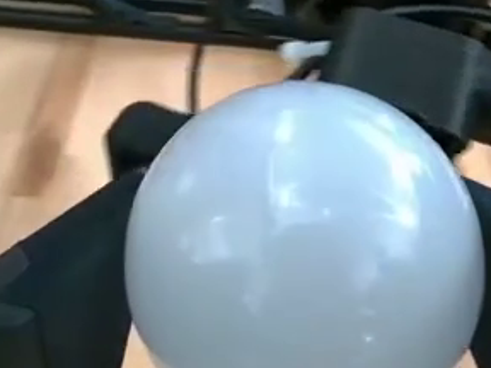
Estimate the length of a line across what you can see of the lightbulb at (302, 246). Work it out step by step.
True size: about 5.4 cm
Edge pixels: (125, 246), (483, 246)
Apparent size = 483 - 125 = 358 px
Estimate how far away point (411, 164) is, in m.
0.09
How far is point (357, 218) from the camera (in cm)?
7.8
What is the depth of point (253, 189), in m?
0.08
